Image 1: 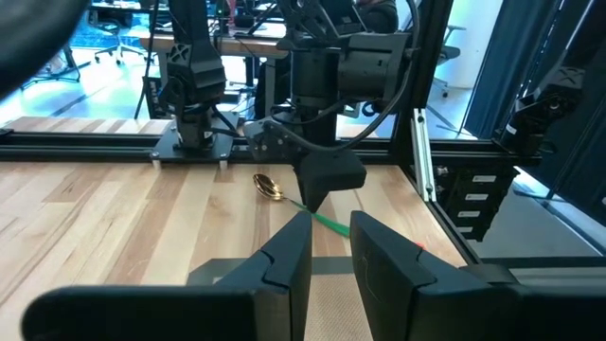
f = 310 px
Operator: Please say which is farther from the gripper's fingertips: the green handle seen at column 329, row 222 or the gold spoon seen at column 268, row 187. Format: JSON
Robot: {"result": "gold spoon"}
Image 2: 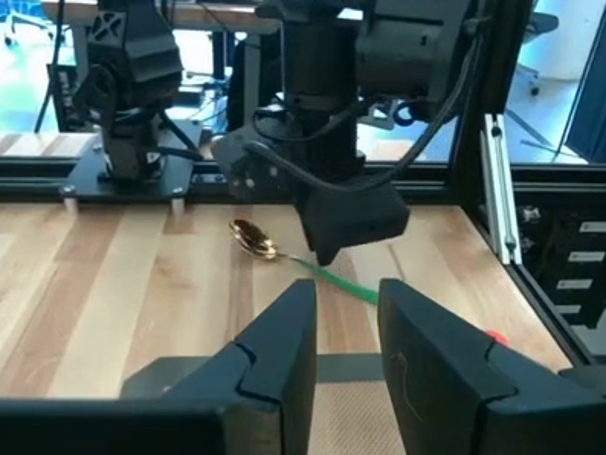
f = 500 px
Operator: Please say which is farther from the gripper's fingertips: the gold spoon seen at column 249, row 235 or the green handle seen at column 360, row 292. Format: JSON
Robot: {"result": "gold spoon"}
